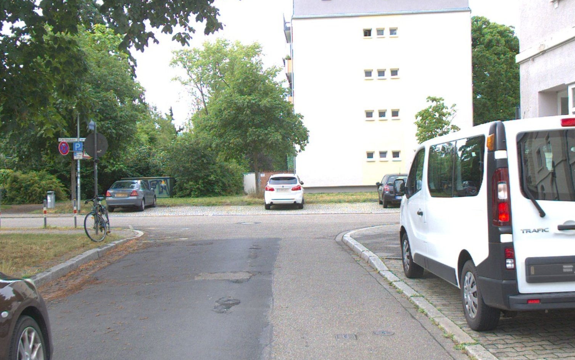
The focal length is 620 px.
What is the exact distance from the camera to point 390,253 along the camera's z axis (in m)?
11.5

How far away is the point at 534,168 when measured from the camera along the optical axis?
5.45 meters

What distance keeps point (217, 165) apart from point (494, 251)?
122ft

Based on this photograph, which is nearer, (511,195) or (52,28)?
(511,195)

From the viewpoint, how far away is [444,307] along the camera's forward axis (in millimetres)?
7391

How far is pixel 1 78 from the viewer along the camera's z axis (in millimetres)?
11717

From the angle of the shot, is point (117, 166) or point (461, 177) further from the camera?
point (117, 166)

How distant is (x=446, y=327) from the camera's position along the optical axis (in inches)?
265

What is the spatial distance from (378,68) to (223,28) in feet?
109

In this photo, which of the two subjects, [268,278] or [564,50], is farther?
[564,50]

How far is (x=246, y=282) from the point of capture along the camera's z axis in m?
9.21

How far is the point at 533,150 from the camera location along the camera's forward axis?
5051mm

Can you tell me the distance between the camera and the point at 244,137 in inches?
1287

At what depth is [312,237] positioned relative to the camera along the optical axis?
50.9 ft

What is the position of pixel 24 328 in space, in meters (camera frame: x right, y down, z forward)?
(-1.80, 0.97, 4.20)

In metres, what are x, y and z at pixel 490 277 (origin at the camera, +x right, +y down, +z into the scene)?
(1.82, 0.83, 5.57)

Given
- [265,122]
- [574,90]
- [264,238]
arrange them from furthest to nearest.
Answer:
[265,122], [264,238], [574,90]

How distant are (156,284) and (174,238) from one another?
7.00 meters

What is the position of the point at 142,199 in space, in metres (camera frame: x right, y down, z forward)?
(-6.99, 0.91, 29.69)

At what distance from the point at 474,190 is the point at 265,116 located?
2738 cm

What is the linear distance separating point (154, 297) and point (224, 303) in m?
1.18

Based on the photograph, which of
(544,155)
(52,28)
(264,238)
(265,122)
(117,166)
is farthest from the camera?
(117,166)

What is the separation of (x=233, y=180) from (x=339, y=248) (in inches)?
1169
